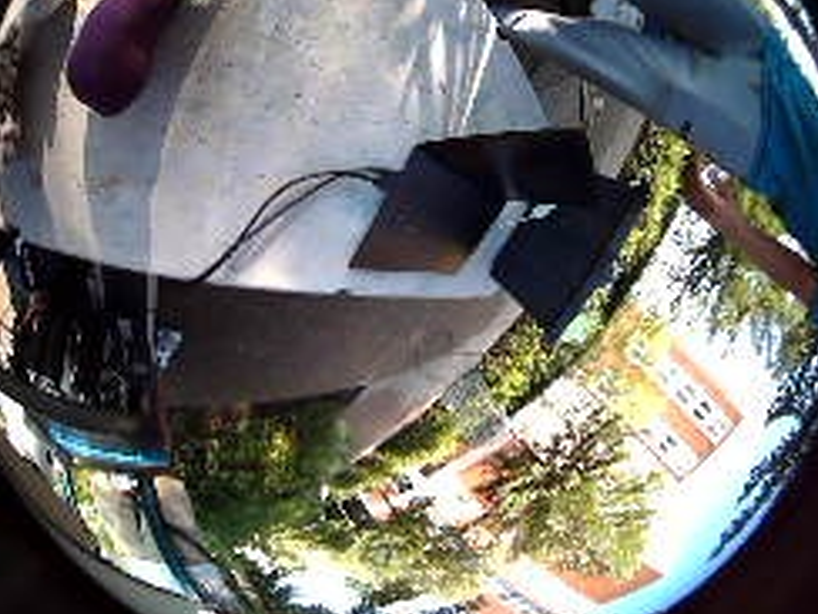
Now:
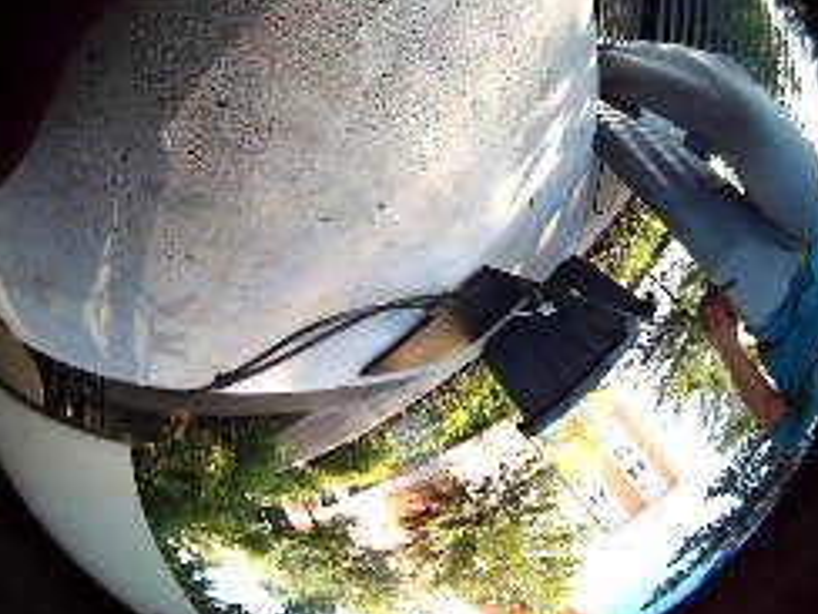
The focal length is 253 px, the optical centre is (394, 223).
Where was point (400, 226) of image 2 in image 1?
[318, 107]
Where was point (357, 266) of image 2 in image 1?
[299, 140]
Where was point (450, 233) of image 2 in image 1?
[365, 114]
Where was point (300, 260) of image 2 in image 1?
[261, 135]
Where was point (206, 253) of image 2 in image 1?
[210, 134]
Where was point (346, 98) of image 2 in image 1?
[261, 43]
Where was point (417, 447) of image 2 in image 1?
[480, 415]
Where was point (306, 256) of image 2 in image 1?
[264, 132]
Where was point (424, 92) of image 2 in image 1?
[300, 29]
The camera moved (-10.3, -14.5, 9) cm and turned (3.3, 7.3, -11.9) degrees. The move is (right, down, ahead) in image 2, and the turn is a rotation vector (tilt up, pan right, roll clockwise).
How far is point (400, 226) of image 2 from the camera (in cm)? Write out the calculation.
In image 1: (318, 107)
Lens distortion: too large to triangulate
Estimated depth ≈ 18.9 cm
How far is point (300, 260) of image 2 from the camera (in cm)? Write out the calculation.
In image 1: (261, 135)
Lens distortion: too large to triangulate
Estimated depth ≈ 15.9 cm
